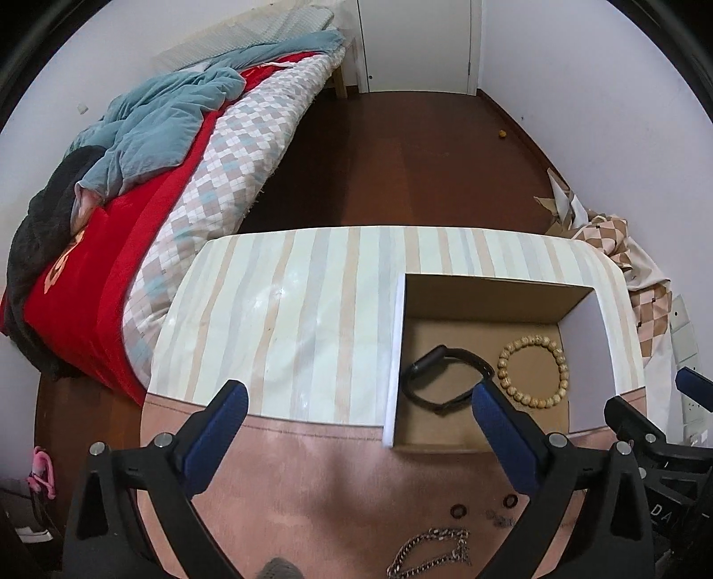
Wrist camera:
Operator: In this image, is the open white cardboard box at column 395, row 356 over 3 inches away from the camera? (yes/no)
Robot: yes
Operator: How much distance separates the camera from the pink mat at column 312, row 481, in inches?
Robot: 7.5
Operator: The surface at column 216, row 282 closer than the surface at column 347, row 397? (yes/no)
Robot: no
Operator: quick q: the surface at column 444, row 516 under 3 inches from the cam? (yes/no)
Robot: no
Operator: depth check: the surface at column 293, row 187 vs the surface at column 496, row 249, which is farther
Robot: surface at column 293, row 187
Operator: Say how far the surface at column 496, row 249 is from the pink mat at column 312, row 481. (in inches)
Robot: 11.9
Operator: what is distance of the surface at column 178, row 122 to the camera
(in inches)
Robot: 15.6
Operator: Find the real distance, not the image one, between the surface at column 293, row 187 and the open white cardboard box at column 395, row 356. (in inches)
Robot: 43.5
